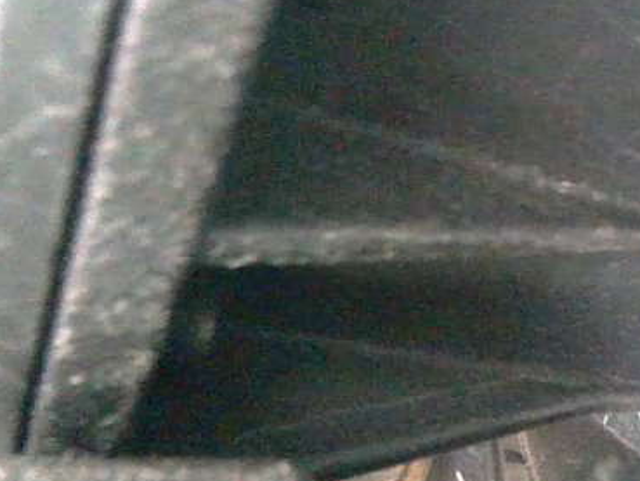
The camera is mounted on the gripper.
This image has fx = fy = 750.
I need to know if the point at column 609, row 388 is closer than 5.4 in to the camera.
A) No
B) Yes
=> B
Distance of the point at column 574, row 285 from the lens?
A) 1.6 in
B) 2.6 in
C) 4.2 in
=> B
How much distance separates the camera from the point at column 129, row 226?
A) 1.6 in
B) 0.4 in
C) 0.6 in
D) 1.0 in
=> A
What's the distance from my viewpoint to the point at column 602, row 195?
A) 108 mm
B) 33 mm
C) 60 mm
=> C
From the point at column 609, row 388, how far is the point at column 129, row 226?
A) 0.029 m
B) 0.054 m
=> B
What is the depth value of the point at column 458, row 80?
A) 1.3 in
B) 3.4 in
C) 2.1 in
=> C
